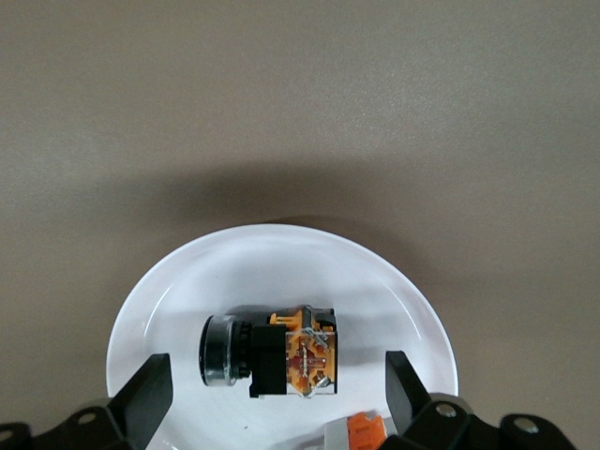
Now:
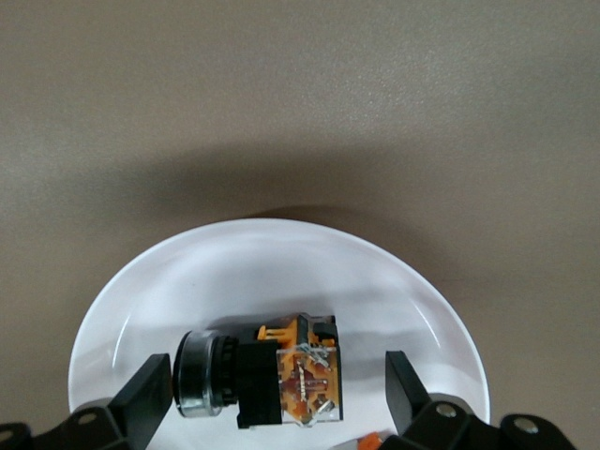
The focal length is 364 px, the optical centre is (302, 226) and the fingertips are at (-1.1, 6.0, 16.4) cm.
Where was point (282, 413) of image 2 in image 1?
[287, 386]
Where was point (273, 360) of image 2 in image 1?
[282, 341]
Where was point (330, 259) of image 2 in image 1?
[332, 260]
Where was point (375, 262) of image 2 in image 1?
[369, 265]
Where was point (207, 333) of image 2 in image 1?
[227, 317]
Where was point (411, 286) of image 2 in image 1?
[398, 286]
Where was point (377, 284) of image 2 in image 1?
[370, 283]
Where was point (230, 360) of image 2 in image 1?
[246, 339]
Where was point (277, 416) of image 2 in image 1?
[282, 388]
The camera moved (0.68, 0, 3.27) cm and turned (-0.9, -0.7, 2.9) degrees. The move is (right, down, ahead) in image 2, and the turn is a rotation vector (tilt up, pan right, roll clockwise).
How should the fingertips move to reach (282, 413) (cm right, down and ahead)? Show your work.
Same point in image 1: (287, 386)
Lens distortion: small
Without the rotation = (287, 386) rotated by (0.9, 0.7, -2.9) degrees = (299, 380)
Shift in y = 380 − 413 = -33 px
Pixels from centre = 380 − 226 = 154 px
Depth = (focal length × move down − pixels from centre × move ahead) / shift = (364 × 0 − 154 × 3.27) / (-33) = (0 − 503.58) / (-33) = -503.58 / (-33) = 15.3 cm
Right of the camera = (x − centre x) × depth / focal length = (282 − 302) × 15.3 / 364 = -0.8 cm
Down from the camera = (y − centre y) × depth / focal length = (413 − 226) × 15.3 / 364 = 7.9 cm
Offset = (right, down, depth) − fingertips = (-0.8, 7.9, 15.3) − (-1.1, 6.0, 16.4) = (0.3, 1.9, -1.1) cm
If I closed now, would that point be between the fingertips? no
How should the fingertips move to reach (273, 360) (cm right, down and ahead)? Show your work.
Same point in image 1: (282, 341)
Lens distortion: small
Without the rotation = (282, 341) rotated by (0.9, 0.7, -2.9) degrees = (292, 335)
Shift in y = 335 − 360 = -25 px
Pixels from centre = 335 − 226 = 109 px
Depth = (focal length × move down − pixels from centre × move ahead) / shift = (364 × 0 − 109 × 3.27) / (-25) = (0 − 356.43) / (-25) = -356.43 / (-25) = 14.3 cm
Right of the camera = (x − centre x) × depth / focal length = (273 − 302) × 14.3 / 364 = -1.1 cm
Down from the camera = (y − centre y) × depth / focal length = (360 − 226) × 14.3 / 364 = 5.3 cm
Offset = (right, down, depth) − fingertips = (-1.1, 5.3, 14.3) − (-1.1, 6.0, 16.4) = (0.0, -0.7, -2.1) cm
If I closed now, would that point be between the fingertips? yes
